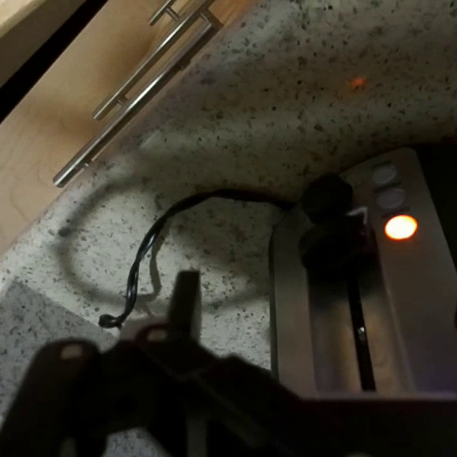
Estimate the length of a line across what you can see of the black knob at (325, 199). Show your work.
Physical span ~ 2.8 cm
Edges: (305, 213), (348, 184)
Span in pixels = sqrt((348 - 305)**2 + (213 - 184)**2) = 52 px
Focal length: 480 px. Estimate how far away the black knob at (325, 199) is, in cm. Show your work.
Distance from the camera = focal length * physical span / span in pixels = 480 * 2.8 / 52 = 25.8 cm
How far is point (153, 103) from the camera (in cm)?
29.2
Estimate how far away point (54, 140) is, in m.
0.52
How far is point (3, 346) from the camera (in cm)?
34.9
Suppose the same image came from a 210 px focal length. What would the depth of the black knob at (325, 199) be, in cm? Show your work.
Distance from the camera = focal length * physical span / span in pixels = 210 * 2.8 / 52 = 11.3 cm
